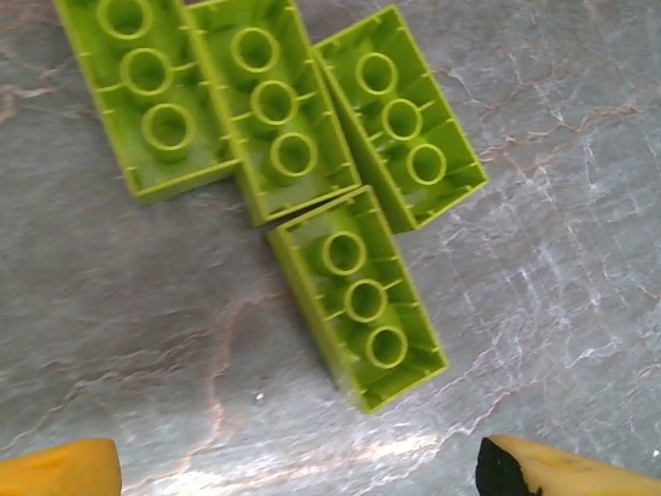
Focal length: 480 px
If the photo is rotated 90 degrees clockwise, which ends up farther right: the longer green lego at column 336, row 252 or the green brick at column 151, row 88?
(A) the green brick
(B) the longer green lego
A
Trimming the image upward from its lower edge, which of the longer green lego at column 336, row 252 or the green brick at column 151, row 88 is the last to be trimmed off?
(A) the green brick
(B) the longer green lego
A
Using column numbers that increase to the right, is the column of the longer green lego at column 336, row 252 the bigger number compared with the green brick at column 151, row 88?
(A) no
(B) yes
B
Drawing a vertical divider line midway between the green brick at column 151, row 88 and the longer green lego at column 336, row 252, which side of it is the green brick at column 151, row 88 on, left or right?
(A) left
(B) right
A
